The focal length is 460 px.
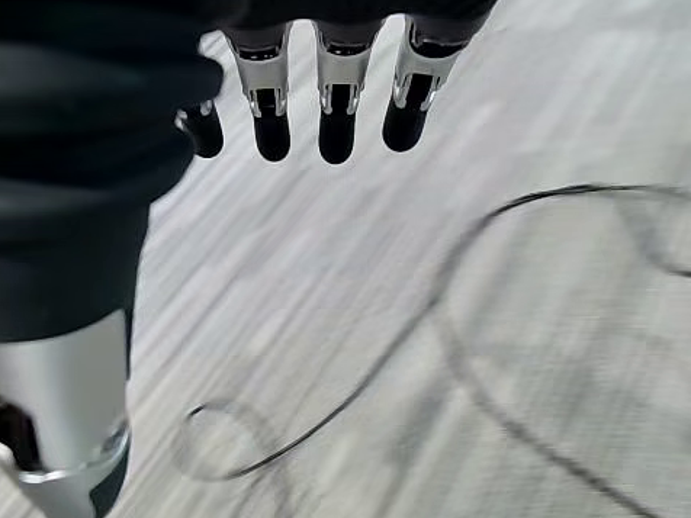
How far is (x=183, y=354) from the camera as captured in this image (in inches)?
31.00

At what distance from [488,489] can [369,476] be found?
0.452 ft

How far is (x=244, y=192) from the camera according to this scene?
98.5cm

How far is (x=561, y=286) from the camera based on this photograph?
0.636 m

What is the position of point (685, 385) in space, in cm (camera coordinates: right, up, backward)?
(36.0, -13.5, -52.7)

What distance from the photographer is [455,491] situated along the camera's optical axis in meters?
0.536

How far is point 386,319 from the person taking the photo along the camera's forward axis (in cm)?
69.4

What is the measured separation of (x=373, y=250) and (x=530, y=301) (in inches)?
9.94

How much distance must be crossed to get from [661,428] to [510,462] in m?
0.154

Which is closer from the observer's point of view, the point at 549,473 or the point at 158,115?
the point at 158,115

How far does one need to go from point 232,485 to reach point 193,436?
10.9 cm

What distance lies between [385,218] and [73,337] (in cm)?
75.9

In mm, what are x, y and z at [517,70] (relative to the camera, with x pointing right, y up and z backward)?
(322, 358, -911)

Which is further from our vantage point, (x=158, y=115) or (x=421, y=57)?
(x=421, y=57)

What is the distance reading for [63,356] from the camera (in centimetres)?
6.4

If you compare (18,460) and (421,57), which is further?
(421,57)

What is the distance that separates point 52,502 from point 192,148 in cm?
7.0

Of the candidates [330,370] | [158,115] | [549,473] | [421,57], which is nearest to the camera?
[158,115]

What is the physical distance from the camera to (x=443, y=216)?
77.0 centimetres

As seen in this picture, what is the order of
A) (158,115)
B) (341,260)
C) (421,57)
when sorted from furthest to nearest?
(341,260) → (421,57) → (158,115)

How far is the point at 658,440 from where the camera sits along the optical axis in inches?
19.92

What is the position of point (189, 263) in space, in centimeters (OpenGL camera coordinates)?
(-32.4, -0.9, -91.8)

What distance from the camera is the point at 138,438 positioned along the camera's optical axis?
71.7 cm
